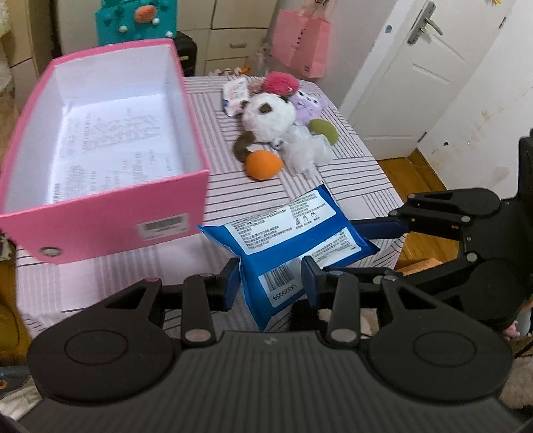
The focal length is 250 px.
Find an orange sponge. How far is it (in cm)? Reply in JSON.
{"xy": [262, 164], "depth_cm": 31.9}
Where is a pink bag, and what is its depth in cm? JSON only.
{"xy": [300, 42], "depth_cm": 90.5}
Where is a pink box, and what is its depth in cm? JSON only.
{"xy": [106, 167], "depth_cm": 27.7}
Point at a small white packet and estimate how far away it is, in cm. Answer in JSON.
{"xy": [236, 89], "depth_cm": 40.0}
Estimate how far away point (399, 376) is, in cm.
4.0
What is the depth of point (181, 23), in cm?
85.4
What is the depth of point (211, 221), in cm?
28.5
